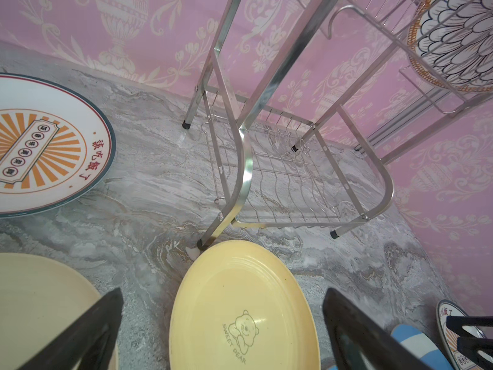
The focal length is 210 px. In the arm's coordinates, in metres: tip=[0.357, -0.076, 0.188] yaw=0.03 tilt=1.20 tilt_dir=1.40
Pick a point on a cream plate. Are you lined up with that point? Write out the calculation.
Cream plate: at (242, 322)
Spot straight below the gripper: (145, 335)
Gap right in the image ~ 0.118 m
Gap up in the image ~ 0.016 m
Image right, in the arm's axes = (cos(yaw), sin(yaw)) = (cos(0.03), sin(0.03)) = (1.000, 0.030)
Image up, in the arm's axes = (-sin(yaw), cos(yaw)) = (-0.030, 1.000)
Move = gap right * image right + gap up * image up = 0.118 * (1.000, 0.030) + 0.016 * (-0.030, 1.000) = (0.118, 0.020) m
Target = tip + move = (0.357, -0.076) + (0.118, 0.020) = (0.475, -0.056) m
Length of the move = sqrt(0.118**2 + 0.020**2) = 0.120 m
Lined up (within 0.02 m)? 0.120 >= 0.02, so no
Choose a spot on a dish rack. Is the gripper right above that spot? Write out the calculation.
Dish rack: at (265, 150)
Spot straight below the gripper: (145, 335)
Gap right in the image ~ 0.202 m
Gap up in the image ~ 0.352 m
Image right, in the arm's axes = (cos(yaw), sin(yaw)) = (cos(0.03), sin(0.03)) = (1.000, 0.030)
Image up, in the arm's axes = (-sin(yaw), cos(yaw)) = (-0.030, 1.000)
Move = gap right * image right + gap up * image up = 0.202 * (1.000, 0.030) + 0.352 * (-0.030, 1.000) = (0.191, 0.358) m
Target = tip + move = (0.357, -0.076) + (0.191, 0.358) = (0.548, 0.282) m
Length of the move = sqrt(0.191**2 + 0.358**2) = 0.406 m
Lined up (within 0.02 m)? 0.406 >= 0.02, so no
